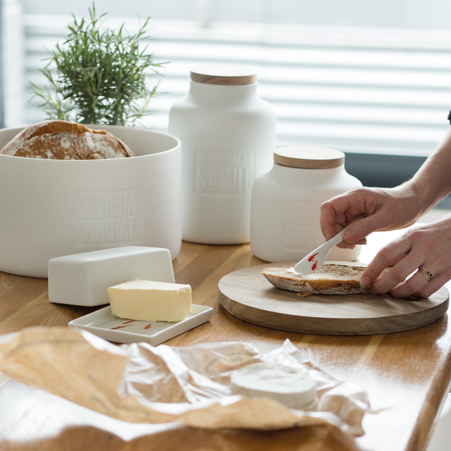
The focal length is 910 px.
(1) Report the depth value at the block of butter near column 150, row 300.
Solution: Its depth is about 98.5 centimetres.
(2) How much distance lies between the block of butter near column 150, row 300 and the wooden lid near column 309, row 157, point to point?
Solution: Around 33.8 centimetres.
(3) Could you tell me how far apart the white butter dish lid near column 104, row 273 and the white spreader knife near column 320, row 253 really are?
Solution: It's about 26.3 centimetres.
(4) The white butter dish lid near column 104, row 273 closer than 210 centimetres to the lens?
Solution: Yes.
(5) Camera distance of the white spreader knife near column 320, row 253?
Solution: About 110.0 centimetres from the camera.
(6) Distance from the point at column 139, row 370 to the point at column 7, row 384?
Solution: Roughly 13.4 centimetres.
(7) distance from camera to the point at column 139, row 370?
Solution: It's about 83.4 centimetres away.
